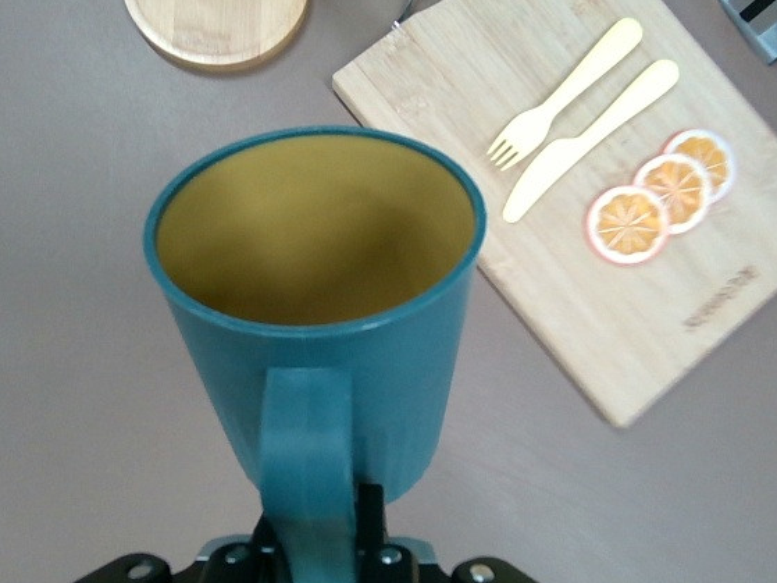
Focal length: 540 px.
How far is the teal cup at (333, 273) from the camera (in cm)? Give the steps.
Physical size ≈ 10.6 cm
Endpoints: (271, 134), (423, 471)
Size in pixels = sqrt((423 - 271)^2 + (471 - 134)^2) = 370 px
Distance from the camera = focal length * physical size / size in pixels = 540 * 10.6 / 370 = 15.5 cm
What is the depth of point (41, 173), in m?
0.384
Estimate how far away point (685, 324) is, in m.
0.393
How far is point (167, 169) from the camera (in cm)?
39.0
